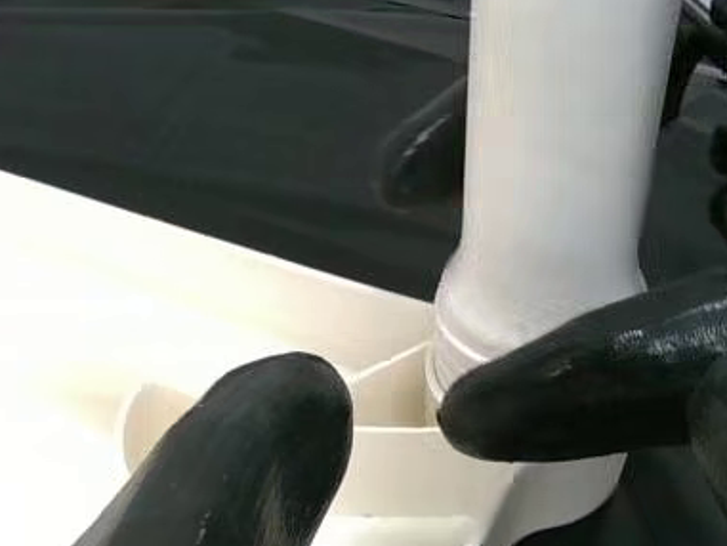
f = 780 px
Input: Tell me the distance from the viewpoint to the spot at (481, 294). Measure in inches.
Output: I'd say 6.4 inches.
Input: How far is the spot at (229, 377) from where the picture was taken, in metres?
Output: The spot at (229, 377) sits about 0.093 metres away.
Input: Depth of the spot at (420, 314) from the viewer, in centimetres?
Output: About 18.8 centimetres from the camera.
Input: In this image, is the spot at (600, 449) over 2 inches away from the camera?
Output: yes
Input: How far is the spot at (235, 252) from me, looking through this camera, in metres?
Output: Close to 0.210 metres.
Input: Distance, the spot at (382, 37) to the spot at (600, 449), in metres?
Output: It comes to 0.321 metres.
